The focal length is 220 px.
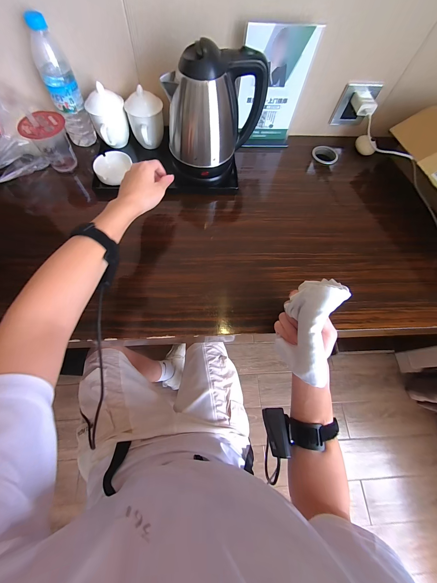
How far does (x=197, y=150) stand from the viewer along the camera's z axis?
0.482 metres

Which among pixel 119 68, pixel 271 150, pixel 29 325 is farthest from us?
pixel 271 150

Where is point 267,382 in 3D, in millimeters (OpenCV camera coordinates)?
(231, 440, 1085)

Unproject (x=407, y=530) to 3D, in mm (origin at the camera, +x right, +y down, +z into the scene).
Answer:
(759, 969, 930)

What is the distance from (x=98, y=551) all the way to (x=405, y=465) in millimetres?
1389

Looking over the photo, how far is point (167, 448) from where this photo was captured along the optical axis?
48.1 centimetres

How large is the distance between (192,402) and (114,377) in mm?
224

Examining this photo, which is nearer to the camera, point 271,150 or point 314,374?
point 314,374

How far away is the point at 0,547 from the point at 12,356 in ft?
0.438

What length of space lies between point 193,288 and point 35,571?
0.359 meters

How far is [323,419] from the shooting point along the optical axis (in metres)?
0.353

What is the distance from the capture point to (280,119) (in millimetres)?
563

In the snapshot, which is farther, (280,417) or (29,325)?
(280,417)

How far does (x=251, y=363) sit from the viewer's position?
1127mm

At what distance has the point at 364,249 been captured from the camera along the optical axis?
0.507m

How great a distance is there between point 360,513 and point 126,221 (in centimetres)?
137.8

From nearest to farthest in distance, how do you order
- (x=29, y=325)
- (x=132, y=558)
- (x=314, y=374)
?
(x=132, y=558) → (x=29, y=325) → (x=314, y=374)

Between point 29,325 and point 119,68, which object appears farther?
point 119,68

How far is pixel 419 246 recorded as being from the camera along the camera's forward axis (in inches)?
21.82

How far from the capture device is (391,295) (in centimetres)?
45.2

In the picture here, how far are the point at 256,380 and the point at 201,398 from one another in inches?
23.47

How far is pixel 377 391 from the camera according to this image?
1.129 metres

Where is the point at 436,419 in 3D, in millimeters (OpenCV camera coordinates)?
(1006, 596, 1075)
